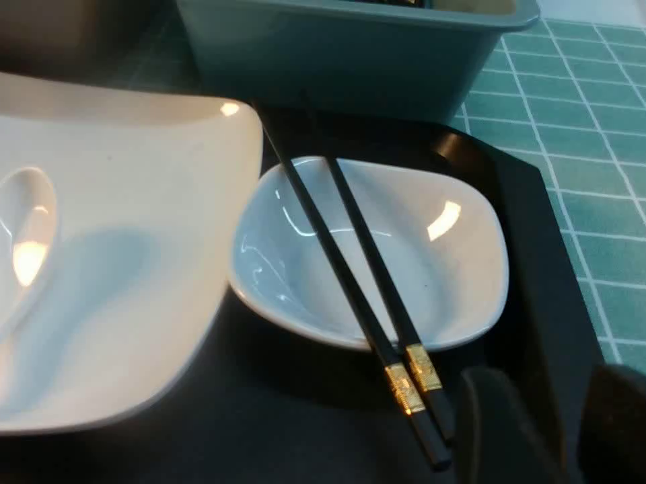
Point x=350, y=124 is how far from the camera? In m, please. 0.403 m
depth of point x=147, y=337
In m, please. 0.254 m
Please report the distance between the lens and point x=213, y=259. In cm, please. 28.6 cm
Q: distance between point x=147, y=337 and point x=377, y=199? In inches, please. 5.3 in
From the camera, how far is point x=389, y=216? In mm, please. 318 mm
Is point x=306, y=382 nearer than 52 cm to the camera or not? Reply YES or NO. YES
